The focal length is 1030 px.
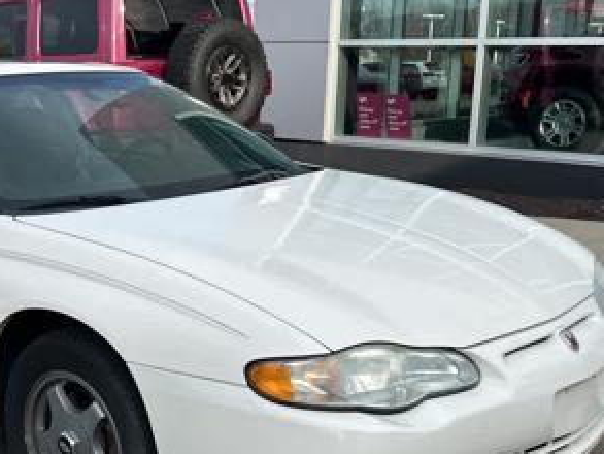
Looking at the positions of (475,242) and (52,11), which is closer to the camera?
(475,242)

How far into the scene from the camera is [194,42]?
847 centimetres

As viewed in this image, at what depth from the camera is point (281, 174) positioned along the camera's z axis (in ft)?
14.2

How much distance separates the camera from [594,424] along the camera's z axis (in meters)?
3.38

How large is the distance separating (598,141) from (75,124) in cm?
722

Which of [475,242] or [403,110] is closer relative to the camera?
[475,242]

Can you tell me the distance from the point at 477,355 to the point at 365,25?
9.15m

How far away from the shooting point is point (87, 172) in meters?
3.74

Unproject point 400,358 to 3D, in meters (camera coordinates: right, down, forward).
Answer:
(0.26, 0.35, 2.79)

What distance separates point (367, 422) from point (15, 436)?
4.39 feet

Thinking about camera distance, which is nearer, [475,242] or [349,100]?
[475,242]

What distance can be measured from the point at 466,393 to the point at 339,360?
0.39 m

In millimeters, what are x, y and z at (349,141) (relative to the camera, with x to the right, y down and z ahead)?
(508, -943, 11863)

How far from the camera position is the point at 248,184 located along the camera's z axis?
13.4 feet

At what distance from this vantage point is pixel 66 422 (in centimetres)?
322

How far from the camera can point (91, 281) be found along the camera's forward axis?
10.0ft

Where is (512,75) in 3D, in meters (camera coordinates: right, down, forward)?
(2.04, -1.47, 10.77)

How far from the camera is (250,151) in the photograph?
445 cm

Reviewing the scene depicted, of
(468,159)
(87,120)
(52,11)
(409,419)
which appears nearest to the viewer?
(409,419)

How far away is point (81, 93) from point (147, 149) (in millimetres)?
425

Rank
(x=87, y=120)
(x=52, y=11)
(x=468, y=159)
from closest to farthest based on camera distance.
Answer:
(x=87, y=120) < (x=52, y=11) < (x=468, y=159)

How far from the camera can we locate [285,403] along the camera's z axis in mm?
2689

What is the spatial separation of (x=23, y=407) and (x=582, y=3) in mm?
8218
